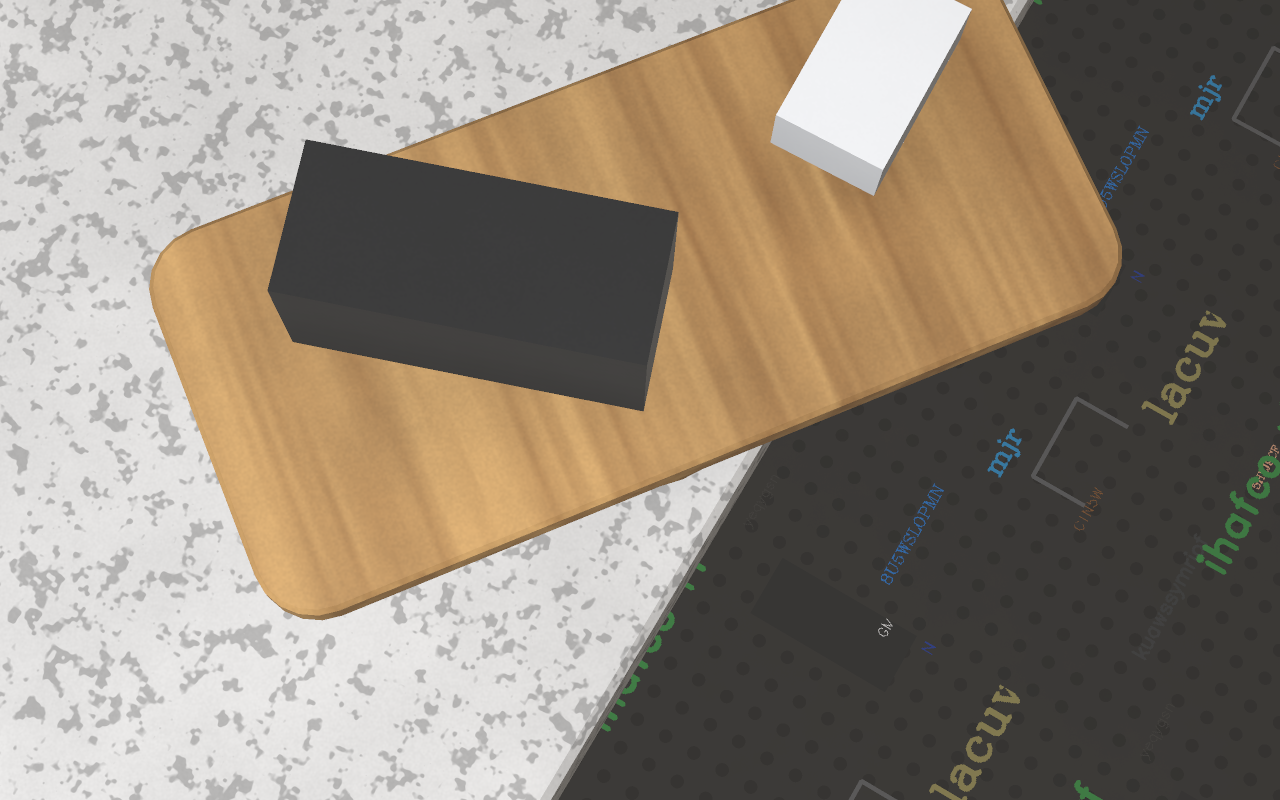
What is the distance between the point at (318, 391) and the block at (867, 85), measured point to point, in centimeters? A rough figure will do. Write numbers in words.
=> Twelve centimetres
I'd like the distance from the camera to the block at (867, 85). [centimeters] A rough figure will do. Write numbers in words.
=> Forty-four centimetres
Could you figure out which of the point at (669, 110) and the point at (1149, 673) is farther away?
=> The point at (1149, 673)
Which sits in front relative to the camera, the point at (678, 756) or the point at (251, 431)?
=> The point at (251, 431)
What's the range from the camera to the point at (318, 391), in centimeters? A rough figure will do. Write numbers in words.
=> Forty-four centimetres
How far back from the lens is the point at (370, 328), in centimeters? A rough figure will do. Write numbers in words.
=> Forty-two centimetres
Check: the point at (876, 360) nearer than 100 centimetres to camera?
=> Yes
